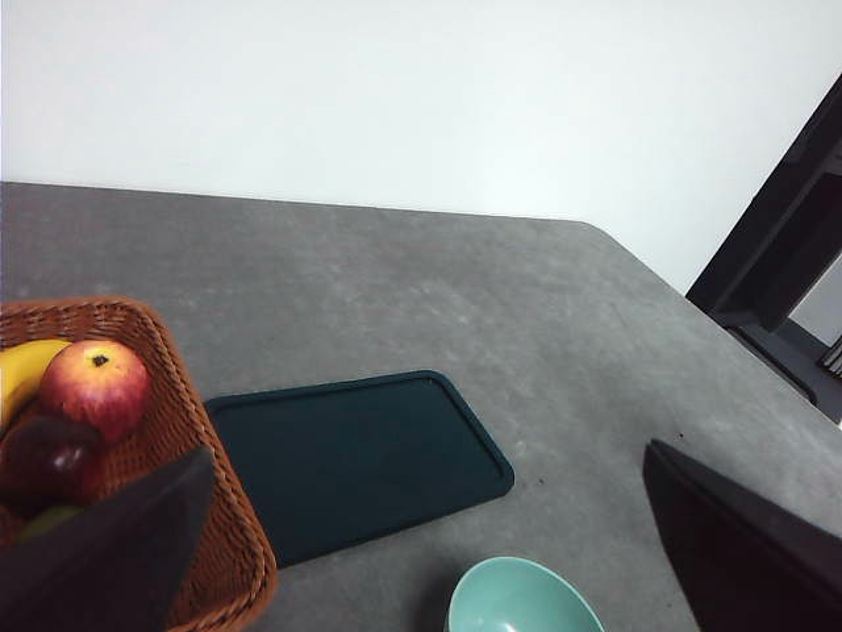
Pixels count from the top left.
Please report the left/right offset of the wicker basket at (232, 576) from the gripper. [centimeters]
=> 12.3 cm left
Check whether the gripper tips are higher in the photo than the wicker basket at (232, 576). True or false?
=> True
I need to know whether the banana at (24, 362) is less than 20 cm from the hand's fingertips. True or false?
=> False
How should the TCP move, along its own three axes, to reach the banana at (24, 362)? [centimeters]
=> 28.5 cm left / 10.6 cm down / 27.7 cm forward
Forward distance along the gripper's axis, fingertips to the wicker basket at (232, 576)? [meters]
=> 0.184 m
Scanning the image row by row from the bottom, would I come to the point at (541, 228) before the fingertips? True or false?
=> False
